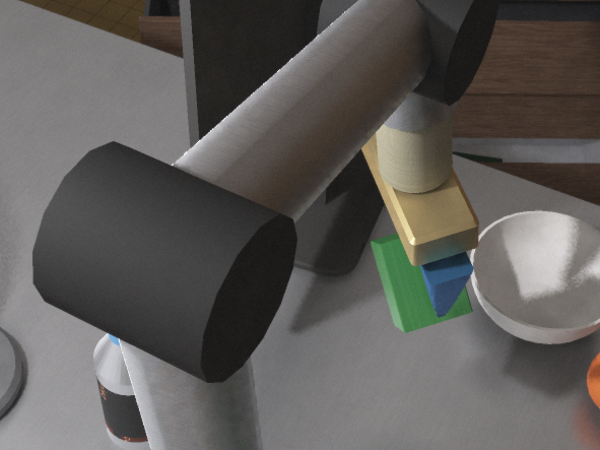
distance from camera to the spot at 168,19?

Depth: 2.01 metres.

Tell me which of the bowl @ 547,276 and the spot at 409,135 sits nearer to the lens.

The spot at 409,135 is the nearer one.

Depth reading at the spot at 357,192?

1.27 metres.

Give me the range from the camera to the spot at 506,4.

I'd estimate 2.25 metres.

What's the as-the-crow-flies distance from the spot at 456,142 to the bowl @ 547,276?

Estimated: 1.32 metres.

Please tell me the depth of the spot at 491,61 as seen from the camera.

The spot at 491,61 sits about 2.08 metres away.

